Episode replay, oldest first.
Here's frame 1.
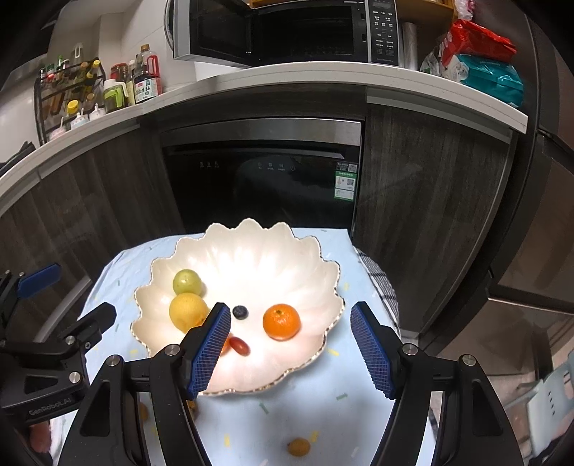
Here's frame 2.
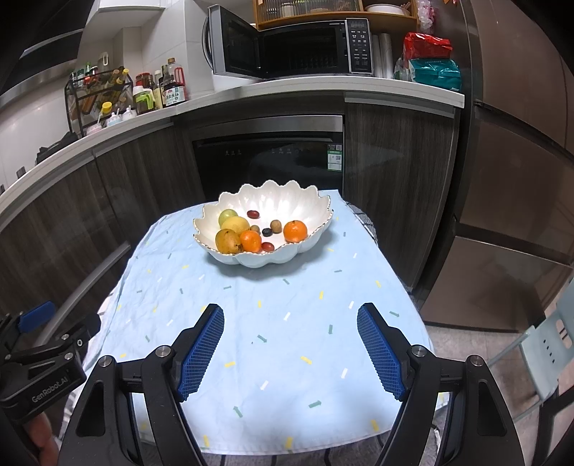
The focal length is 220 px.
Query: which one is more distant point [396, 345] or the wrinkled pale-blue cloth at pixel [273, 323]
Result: the wrinkled pale-blue cloth at pixel [273, 323]
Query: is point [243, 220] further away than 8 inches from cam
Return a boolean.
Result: true
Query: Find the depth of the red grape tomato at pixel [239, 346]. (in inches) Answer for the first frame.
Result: 9.9 inches
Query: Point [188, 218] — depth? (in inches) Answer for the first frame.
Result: 28.4 inches
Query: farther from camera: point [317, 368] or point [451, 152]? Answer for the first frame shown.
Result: point [451, 152]
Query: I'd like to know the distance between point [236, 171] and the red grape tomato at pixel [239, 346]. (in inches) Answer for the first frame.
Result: 16.9 inches
